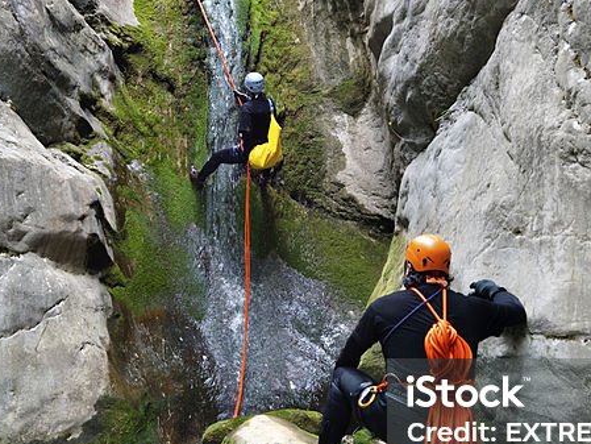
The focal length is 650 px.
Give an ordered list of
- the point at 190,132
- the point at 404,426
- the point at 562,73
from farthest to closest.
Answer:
the point at 190,132, the point at 562,73, the point at 404,426

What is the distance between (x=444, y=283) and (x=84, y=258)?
11.8 ft

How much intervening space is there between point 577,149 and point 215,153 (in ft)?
16.9

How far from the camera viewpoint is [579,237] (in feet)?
12.9

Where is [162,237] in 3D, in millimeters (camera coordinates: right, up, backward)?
(-1539, -191, -7447)

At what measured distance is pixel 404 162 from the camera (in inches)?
277

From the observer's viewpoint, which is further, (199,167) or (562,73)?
(199,167)

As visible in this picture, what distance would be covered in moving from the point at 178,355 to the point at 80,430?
58.4 inches

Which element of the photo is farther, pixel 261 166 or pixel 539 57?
pixel 261 166

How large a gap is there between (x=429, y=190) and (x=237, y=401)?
8.73 feet

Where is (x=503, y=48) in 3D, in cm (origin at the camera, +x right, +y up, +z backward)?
(155, 129, -511)

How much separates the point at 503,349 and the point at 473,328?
466 mm

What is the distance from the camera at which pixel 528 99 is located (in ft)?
15.3

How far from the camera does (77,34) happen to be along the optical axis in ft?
26.6

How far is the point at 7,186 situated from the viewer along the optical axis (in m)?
5.56

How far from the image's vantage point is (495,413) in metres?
4.23

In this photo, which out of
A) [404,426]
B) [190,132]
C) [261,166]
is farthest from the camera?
[190,132]

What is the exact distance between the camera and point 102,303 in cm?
592

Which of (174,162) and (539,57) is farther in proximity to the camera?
(174,162)

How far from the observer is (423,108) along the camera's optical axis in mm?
6316

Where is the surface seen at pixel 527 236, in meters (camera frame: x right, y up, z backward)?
(1.49, -0.10, -4.34)

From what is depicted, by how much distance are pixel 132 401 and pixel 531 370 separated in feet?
10.6

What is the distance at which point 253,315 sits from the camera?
7.08 metres
